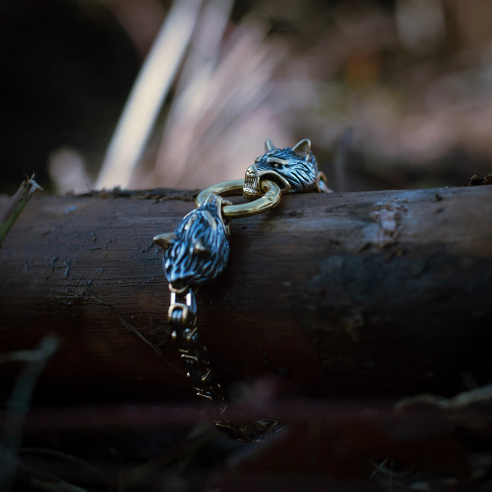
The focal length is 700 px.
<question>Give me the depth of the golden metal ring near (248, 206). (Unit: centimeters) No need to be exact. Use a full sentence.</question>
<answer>The golden metal ring near (248, 206) has a depth from the camera of 19 centimeters.</answer>
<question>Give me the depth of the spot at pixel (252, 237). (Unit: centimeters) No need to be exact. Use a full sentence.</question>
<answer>The spot at pixel (252, 237) has a depth from the camera of 18 centimeters.</answer>
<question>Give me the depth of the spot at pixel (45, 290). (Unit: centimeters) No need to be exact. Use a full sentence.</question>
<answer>The spot at pixel (45, 290) has a depth from the camera of 20 centimeters.</answer>
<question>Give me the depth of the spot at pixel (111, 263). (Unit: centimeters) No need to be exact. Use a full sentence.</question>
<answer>The spot at pixel (111, 263) has a depth from the camera of 20 centimeters.</answer>
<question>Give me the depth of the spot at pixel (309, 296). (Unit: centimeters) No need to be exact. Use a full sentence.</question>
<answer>The spot at pixel (309, 296) has a depth from the camera of 17 centimeters.</answer>
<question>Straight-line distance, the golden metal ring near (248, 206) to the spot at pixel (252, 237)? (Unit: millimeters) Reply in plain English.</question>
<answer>Straight-line distance, the golden metal ring near (248, 206) to the spot at pixel (252, 237): 8 millimeters.</answer>
